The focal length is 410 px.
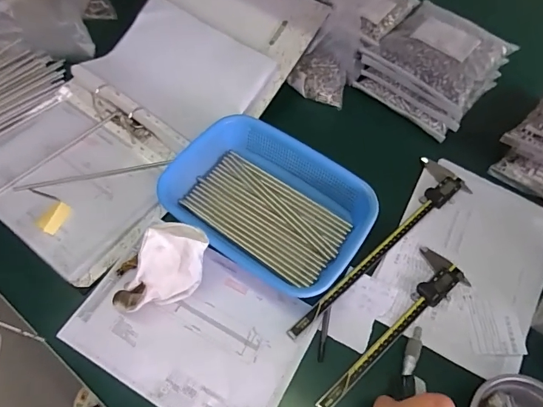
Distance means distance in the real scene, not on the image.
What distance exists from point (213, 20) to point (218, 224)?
38.6cm

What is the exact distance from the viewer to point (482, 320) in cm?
56.3

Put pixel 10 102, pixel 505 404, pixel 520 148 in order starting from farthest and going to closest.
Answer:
pixel 10 102 → pixel 520 148 → pixel 505 404

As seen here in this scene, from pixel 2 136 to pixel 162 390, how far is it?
48.4cm

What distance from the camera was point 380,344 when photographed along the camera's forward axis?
0.547 m

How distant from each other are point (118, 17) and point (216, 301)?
630mm

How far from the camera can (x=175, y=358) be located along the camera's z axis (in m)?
0.533

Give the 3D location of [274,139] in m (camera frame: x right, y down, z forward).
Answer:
(0.005, -0.100, 0.637)

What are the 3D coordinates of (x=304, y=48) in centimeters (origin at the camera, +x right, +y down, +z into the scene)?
(5.8, -27.0, 71.2)

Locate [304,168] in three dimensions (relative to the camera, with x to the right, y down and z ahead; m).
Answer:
(0.052, -0.054, 0.633)

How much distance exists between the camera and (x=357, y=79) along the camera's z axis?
74.9 centimetres

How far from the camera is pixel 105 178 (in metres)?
0.649

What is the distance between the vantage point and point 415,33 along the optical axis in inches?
26.98

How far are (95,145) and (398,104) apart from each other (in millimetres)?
528

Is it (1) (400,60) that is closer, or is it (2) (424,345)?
(2) (424,345)

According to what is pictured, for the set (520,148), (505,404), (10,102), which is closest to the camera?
(505,404)

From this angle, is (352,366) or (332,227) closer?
(352,366)

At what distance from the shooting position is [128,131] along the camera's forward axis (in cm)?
69.9

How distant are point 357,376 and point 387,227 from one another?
0.728ft

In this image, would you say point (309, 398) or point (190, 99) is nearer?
point (309, 398)

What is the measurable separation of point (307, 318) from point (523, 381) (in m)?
0.269

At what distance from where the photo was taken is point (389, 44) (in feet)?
2.270

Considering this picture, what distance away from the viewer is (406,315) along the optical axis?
1.856 ft
